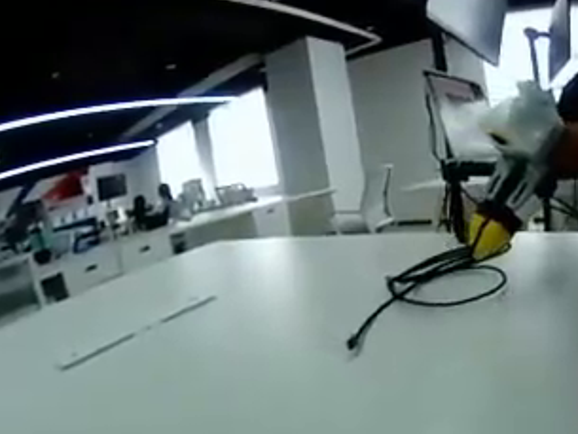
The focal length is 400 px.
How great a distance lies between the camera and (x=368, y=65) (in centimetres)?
530.9

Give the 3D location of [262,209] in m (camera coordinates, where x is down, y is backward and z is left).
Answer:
(-0.068, -3.440, 0.228)

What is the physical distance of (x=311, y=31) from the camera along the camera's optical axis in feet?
15.039

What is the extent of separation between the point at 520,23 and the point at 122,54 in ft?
14.670

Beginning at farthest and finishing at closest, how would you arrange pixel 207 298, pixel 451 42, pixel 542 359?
pixel 451 42
pixel 207 298
pixel 542 359

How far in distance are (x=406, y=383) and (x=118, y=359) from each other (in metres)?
0.383

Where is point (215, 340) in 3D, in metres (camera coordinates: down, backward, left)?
(0.147, -0.474, 0.095)

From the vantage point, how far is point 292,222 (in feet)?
13.147

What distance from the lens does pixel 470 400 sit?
239 mm

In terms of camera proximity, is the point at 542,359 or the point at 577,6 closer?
the point at 542,359

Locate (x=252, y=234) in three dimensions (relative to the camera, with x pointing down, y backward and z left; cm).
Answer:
(13.8, -337.8, 30.4)

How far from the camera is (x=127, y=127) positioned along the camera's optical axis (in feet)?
22.415

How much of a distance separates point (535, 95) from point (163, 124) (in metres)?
7.494

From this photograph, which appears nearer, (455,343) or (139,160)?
(455,343)

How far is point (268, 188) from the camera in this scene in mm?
6042

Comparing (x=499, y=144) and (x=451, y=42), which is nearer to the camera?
(x=499, y=144)

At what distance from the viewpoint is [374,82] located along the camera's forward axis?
5283mm

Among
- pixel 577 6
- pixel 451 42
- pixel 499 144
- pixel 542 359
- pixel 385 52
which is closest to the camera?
pixel 542 359

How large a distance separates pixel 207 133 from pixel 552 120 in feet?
22.111

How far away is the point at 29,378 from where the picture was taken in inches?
18.44

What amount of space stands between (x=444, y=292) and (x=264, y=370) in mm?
249

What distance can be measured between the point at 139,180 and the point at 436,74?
7.088 m

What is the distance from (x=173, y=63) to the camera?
4.692m
